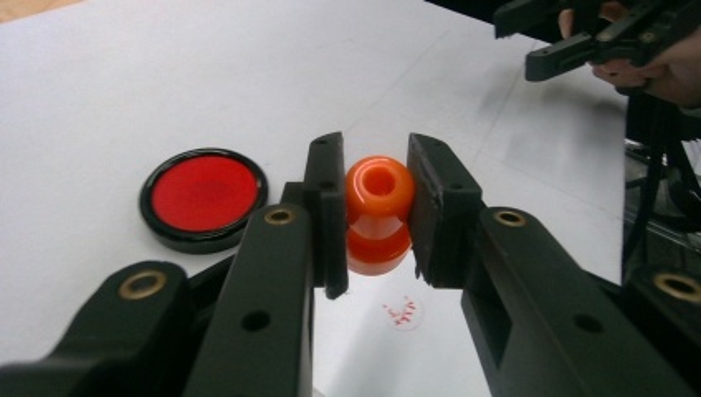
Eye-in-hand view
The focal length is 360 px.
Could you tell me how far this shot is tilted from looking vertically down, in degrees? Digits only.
41
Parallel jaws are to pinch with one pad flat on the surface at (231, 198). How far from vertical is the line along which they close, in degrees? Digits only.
2
